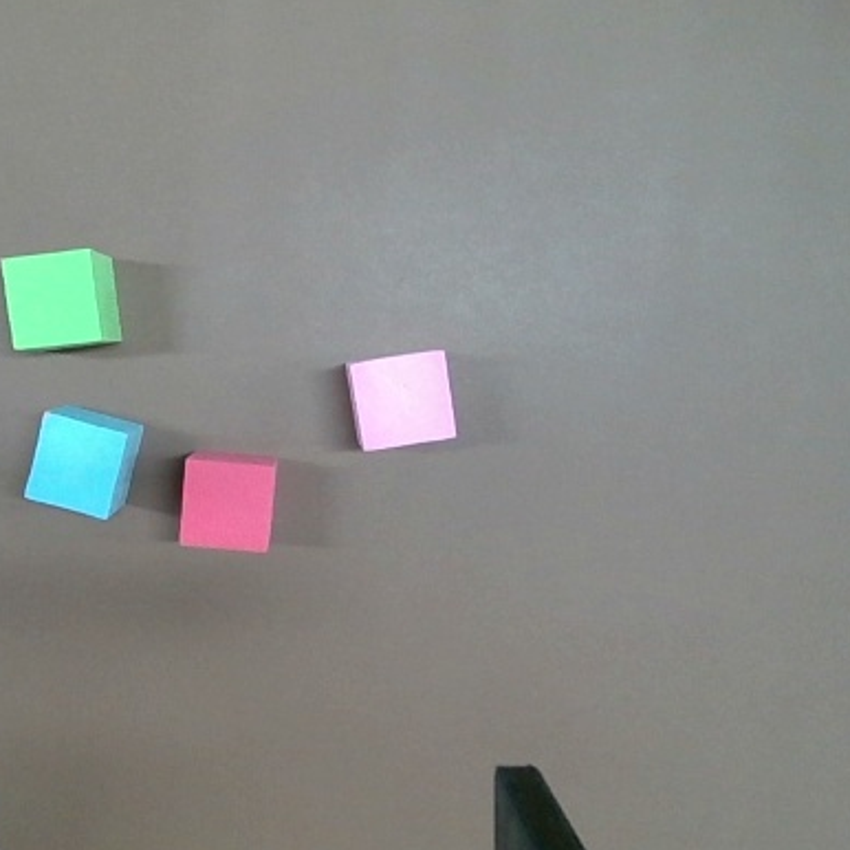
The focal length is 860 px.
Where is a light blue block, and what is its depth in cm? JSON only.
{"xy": [84, 461], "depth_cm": 57.1}
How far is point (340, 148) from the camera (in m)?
0.596
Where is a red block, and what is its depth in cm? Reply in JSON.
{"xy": [225, 505], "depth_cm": 57.3}
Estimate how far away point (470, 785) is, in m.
0.659
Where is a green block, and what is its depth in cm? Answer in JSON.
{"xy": [60, 296], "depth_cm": 55.3}
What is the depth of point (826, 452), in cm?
61.7
